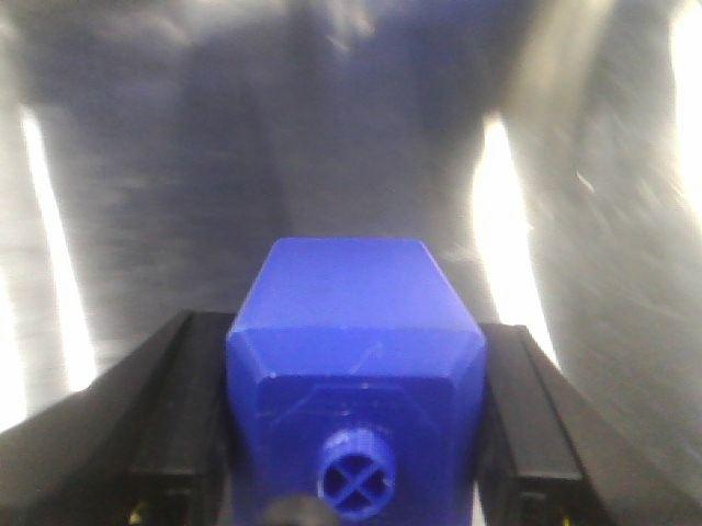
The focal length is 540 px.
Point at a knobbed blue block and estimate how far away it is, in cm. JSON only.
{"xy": [357, 347], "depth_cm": 8.5}
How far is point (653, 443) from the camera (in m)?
0.27
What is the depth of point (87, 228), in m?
0.29
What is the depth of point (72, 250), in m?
0.28
